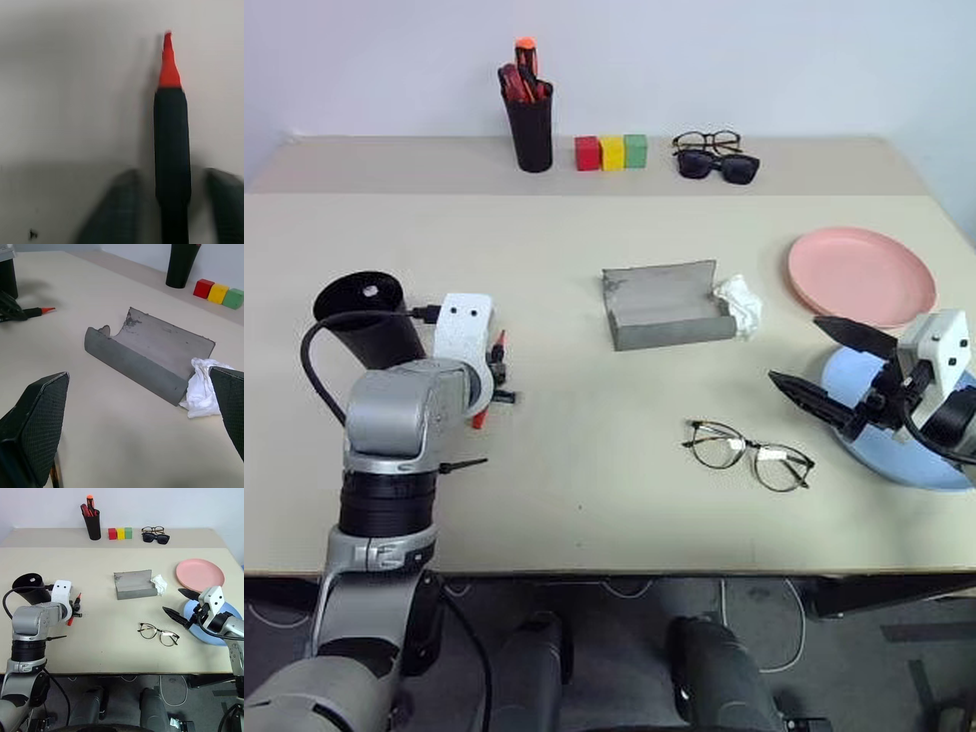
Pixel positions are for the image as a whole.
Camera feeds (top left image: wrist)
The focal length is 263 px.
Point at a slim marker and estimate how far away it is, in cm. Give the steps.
Position in the image: (171, 147)
Endpoints: (154, 173), (190, 172)
Size in pixels = sqrt((190 - 154)^2 + (173 - 172)^2) = 36 px
Physical size: about 1.3 cm
Distance from the camera = focal length * physical size / size in pixels = 263 * 1.3 / 36 = 9.5 cm
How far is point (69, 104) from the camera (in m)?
0.12
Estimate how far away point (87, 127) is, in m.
0.11
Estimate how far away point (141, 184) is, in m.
0.11
